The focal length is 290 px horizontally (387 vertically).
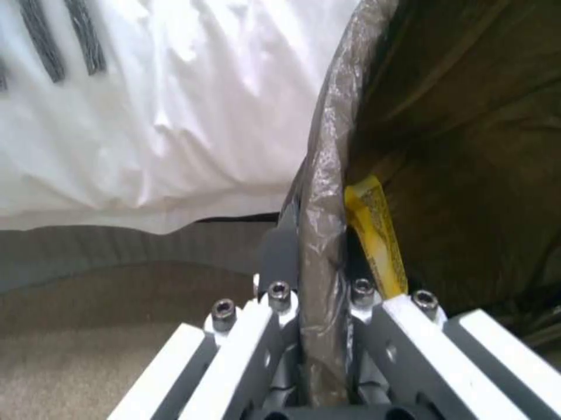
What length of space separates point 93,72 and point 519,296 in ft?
1.423

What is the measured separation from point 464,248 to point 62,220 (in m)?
0.538

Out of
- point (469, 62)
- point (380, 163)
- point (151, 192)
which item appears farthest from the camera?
point (151, 192)

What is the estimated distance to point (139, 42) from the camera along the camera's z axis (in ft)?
0.956

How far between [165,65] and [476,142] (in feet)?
0.980

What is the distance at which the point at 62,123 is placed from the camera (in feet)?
1.054

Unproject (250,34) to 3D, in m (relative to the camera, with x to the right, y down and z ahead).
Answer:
(-0.029, -0.140, 0.297)

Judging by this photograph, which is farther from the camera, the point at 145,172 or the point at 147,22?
the point at 145,172

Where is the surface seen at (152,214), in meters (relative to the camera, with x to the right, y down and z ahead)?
(-0.187, 0.002, 0.422)

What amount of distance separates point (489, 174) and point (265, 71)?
225 mm

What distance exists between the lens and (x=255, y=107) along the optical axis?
1.079 ft

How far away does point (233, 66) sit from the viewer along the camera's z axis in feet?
1.005

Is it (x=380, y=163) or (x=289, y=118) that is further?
(x=289, y=118)

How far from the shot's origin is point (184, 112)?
12.68 inches

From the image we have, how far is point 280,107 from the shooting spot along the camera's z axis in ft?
1.086

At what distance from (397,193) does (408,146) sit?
0.106ft

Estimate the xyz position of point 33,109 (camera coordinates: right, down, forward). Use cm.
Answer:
(-26.9, -8.5, 30.9)

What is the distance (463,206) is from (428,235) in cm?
3.4

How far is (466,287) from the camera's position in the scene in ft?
0.813

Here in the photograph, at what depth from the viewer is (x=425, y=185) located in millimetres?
253

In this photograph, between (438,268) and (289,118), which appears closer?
(438,268)

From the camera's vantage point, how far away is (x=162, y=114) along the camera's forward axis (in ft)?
1.050

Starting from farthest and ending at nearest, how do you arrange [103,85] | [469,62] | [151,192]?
1. [151,192]
2. [103,85]
3. [469,62]
